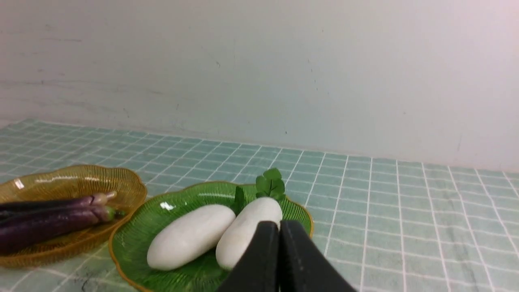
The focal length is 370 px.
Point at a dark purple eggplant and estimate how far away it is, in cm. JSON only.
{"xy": [33, 227], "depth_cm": 47.7}
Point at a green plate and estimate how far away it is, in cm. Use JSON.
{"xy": [200, 276], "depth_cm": 43.7}
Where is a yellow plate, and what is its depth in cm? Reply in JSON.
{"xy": [78, 181], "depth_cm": 62.0}
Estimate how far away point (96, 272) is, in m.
0.441
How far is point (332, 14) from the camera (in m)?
0.664
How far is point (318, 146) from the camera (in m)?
0.785
